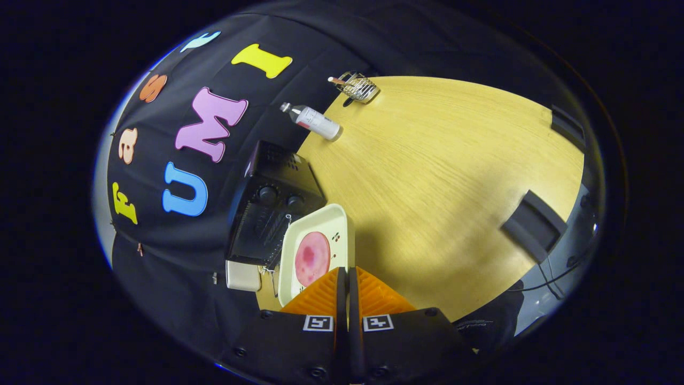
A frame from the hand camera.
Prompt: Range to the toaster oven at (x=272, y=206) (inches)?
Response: 13.7 in

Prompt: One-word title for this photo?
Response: Tabletop

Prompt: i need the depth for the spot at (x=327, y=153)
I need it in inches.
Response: 19.7 in

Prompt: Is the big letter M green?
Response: No, it's pink

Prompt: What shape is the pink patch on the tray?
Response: Round

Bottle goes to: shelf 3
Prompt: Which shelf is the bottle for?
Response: Shelf 3

